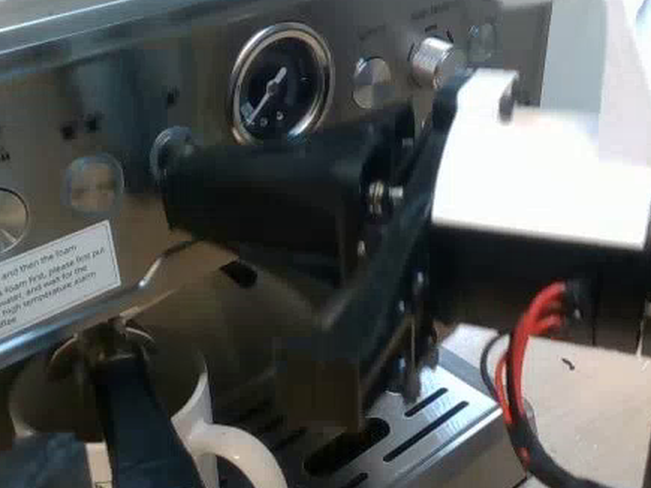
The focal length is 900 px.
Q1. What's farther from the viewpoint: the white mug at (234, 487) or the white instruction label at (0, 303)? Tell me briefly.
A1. The white mug, by depth.

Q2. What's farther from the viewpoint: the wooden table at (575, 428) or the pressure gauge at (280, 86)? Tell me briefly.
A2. The wooden table, by depth.

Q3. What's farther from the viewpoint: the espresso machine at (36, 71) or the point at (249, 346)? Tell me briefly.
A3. The point at (249, 346), by depth.

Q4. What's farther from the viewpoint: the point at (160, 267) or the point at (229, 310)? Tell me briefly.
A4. The point at (229, 310), by depth.

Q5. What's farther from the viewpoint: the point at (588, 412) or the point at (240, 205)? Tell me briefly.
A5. The point at (588, 412), by depth.

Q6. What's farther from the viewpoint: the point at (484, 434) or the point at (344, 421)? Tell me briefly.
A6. The point at (484, 434), by depth.

